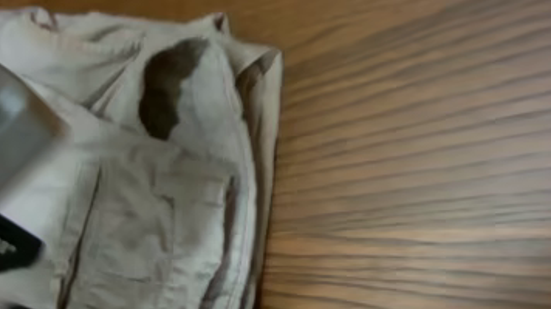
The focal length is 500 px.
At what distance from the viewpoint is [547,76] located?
24.5 cm

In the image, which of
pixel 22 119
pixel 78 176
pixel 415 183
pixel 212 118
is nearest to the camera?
pixel 22 119

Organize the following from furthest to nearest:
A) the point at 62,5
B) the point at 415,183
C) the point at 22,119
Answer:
the point at 62,5, the point at 415,183, the point at 22,119

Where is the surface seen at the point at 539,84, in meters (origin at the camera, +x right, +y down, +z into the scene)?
(0.123, -0.033, 0.246)

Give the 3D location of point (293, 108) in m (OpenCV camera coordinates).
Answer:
(0.010, -0.027, 0.302)

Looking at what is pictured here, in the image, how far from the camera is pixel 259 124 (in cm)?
30.8

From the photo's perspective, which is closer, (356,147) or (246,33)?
(356,147)

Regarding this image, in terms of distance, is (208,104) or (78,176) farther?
(78,176)

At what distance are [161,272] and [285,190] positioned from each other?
3.54 inches

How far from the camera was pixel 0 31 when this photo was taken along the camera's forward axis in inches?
13.37

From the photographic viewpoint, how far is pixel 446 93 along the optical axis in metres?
0.26

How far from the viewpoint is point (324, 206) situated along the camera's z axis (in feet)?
0.93

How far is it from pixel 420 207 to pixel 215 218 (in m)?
0.11

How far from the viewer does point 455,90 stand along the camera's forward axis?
262mm

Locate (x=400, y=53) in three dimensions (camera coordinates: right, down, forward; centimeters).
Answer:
(6.6, -5.4, 27.8)

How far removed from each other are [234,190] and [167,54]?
93 mm

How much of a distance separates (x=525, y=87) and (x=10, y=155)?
0.740 ft

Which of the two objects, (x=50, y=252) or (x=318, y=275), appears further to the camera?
(x=50, y=252)

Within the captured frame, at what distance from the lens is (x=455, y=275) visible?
248mm

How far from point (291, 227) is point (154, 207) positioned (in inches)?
3.37

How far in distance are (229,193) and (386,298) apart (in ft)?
0.34

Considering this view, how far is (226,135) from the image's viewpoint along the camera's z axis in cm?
29.3

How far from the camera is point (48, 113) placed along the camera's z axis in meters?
0.17
